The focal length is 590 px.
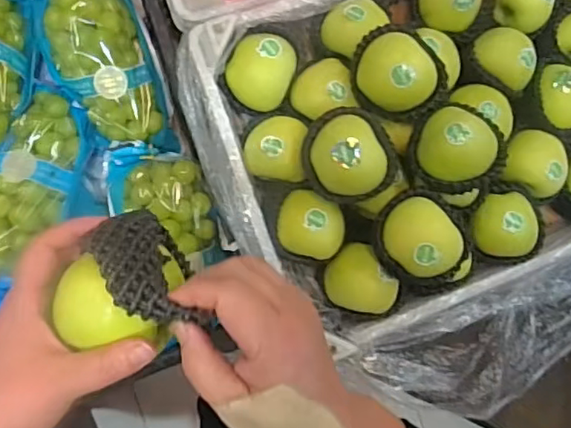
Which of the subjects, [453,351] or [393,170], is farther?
[453,351]

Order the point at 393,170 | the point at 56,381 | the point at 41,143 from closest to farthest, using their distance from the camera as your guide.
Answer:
the point at 56,381 → the point at 393,170 → the point at 41,143

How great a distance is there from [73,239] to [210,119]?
0.285m

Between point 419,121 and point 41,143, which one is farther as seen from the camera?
point 41,143

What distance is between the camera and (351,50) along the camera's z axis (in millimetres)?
633

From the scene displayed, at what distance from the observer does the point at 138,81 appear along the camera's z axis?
69.5 centimetres

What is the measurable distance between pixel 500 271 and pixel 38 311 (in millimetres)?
521

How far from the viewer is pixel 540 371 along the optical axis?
0.785 meters

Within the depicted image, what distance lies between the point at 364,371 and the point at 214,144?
33.8 cm

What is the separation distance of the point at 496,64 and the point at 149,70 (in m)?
0.417

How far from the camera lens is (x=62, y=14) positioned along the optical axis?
662mm

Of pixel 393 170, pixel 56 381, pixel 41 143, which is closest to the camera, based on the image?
pixel 56 381

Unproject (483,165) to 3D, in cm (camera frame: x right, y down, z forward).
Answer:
(19.9, -5.1, 59.1)

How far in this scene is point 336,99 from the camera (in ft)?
2.053

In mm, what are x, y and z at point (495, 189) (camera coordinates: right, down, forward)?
(250, -32, 700)

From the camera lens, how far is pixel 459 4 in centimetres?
65.4

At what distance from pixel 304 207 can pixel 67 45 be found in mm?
339

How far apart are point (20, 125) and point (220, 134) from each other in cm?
25.1

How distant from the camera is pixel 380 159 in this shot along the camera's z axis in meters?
0.588

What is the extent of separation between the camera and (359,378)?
0.740m

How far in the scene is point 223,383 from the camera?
0.332m

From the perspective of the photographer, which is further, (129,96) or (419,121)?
(129,96)

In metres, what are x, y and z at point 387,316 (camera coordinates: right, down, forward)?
(0.115, 0.112, 0.677)
